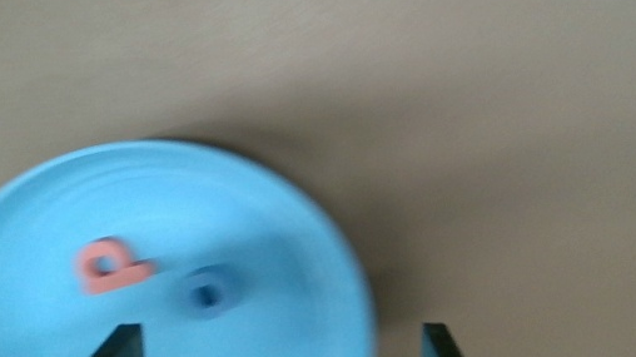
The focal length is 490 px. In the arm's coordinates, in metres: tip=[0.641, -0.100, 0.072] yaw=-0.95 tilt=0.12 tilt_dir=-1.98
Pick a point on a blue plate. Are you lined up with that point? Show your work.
Blue plate: at (10, 346)
Going straight down, the gripper lands at: (283, 256)
Offset right in the picture ≈ -0.132 m
Offset up in the picture ≈ -0.040 m
Picture right, in the arm's axes = (cos(yaw), sin(yaw)) = (cos(-0.95), sin(-0.95)) = (0.582, -0.813)
Picture up, in the arm's axes = (-sin(yaw), cos(yaw)) = (0.813, 0.582)
Move = offset right × picture right + offset up × picture up = -0.132 × (0.582, -0.813) + (-0.040) × (0.813, 0.582) = (-0.109, 0.084) m
Goal = tip + move = (0.641, -0.100) + (-0.109, 0.084) = (0.532, -0.016) m
Length of the move = √((-0.109)² + 0.084²) = 0.138 m
Lined up (within 0.02 m)? 0.138 ≥ 0.02, so no
